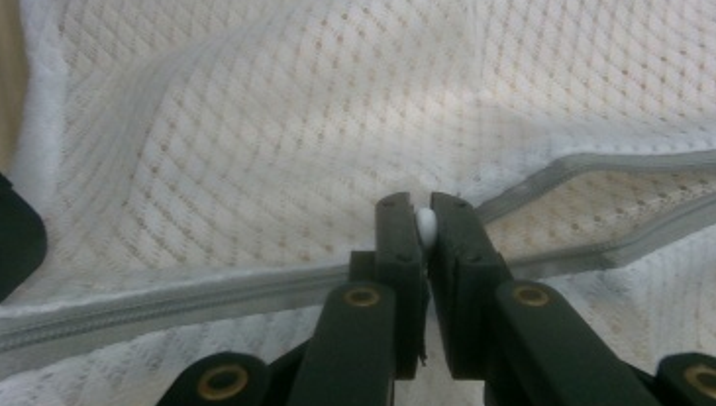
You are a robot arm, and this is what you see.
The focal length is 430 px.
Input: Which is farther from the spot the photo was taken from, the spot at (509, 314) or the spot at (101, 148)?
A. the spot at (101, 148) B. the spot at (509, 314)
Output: A
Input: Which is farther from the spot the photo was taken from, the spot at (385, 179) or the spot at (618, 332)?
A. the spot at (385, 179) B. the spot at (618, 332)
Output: A
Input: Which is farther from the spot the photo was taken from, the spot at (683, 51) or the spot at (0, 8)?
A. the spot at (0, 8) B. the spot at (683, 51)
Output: A
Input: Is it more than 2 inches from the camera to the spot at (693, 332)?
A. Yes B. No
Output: A
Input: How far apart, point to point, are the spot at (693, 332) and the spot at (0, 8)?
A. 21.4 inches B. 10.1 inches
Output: B
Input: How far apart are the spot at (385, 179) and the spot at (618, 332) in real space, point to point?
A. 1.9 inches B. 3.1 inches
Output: B
